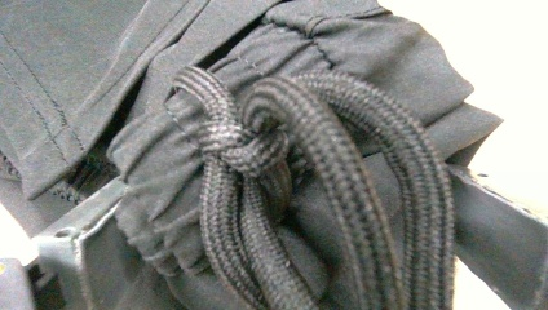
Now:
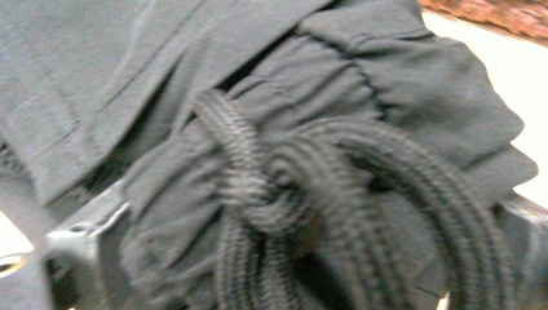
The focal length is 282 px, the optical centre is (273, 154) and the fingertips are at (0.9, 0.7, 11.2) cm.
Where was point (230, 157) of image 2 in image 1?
[210, 112]
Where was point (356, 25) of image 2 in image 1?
[313, 9]
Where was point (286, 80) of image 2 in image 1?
[255, 57]
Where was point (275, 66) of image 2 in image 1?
[246, 47]
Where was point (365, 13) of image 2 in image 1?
[320, 0]
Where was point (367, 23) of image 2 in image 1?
[323, 7]
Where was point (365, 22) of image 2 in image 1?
[321, 7]
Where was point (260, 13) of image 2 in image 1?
[226, 12]
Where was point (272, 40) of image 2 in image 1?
[240, 27]
